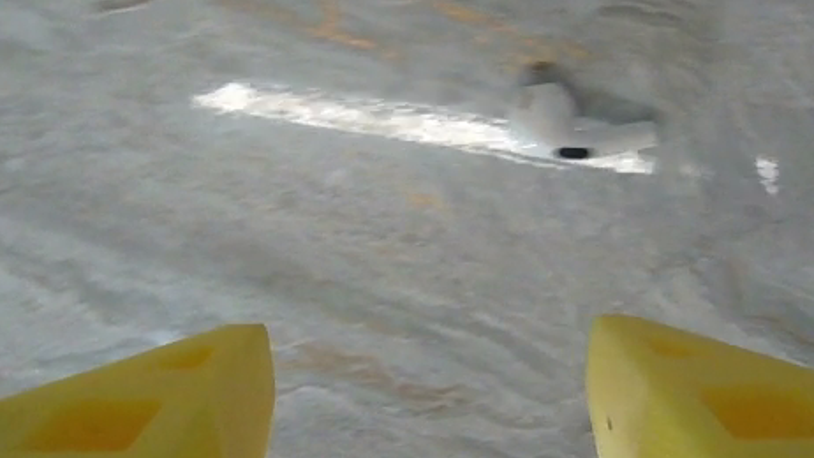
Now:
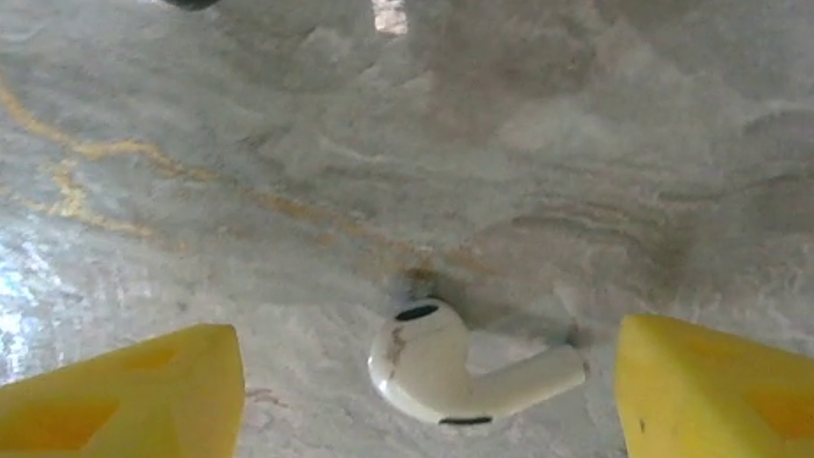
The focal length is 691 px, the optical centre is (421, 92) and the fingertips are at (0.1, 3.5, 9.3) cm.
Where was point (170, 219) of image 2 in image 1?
[386, 32]
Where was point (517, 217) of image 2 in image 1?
[600, 8]
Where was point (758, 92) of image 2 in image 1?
out of view
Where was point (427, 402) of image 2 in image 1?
[545, 142]
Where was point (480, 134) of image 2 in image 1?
out of view
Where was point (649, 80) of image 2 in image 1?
out of view
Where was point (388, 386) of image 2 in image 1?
[519, 143]
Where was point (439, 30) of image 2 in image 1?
out of view
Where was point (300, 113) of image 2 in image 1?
out of view
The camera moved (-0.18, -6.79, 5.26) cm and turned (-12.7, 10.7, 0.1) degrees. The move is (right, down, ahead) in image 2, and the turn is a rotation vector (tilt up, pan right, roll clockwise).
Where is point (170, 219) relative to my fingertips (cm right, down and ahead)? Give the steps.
In image 1: (386, 32)
Lens distortion: small
Corrected for the turn = (386, 32) rotated by (12.7, -10.7, -0.1) degrees = (248, -132)
Shift in y = -132 - 219 = -351 px
Pixels from centre = -132 - 92 = -224 px
Depth = (focal length * move down - pixels from centre * move ahead) / shift = (691 * (-6.79) - (-224) * 5.26) / (-351) = (-4691.89 - (-1178.24)) / (-351) = -3513.65 / (-351) = 10.0 cm
Right of the camera = (x - centre x) * depth / focal length = (170 - 421) * 10.0 / 691 = -3.6 cm
Down from the camera = (y - centre y) * depth / focal length = (219 - 92) * 10.0 / 691 = 1.8 cm
From the fingertips = (right, down, depth) - fingertips = (-3.6, 1.8, 10.0) - (0.1, 3.5, 9.3) = (-3.7, -1.7, 0.7) cm
Would closing now pinch that exact spot? maybe
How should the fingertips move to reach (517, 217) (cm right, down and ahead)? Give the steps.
In image 1: (600, 8)
Lens distortion: small
Corrected for the turn = (600, 8) rotated by (12.7, -10.7, -0.1) degrees = (472, -150)
Shift in y = -150 - 217 = -367 px
Pixels from centre = -150 - 92 = -242 px
Depth = (focal length * move down - pixels from centre * move ahead) / shift = (691 * (-6.79) - (-242) * 5.26) / (-367) = (-4691.89 - (-1272.92)) / (-367) = -3418.97 / (-367) = 9.3 cm
Right of the camera = (x - centre x) * depth / focal length = (517 - 421) * 9.3 / 691 = 1.3 cm
Down from the camera = (y - centre y) * depth / focal length = (217 - 92) * 9.3 / 691 = 1.7 cm
From the fingertips = (right, down, depth) - fingertips = (1.3, 1.7, 9.3) - (0.1, 3.5, 9.3) = (1.2, -1.8, 0.0) cm
Would closing now pinch that exact spot? maybe
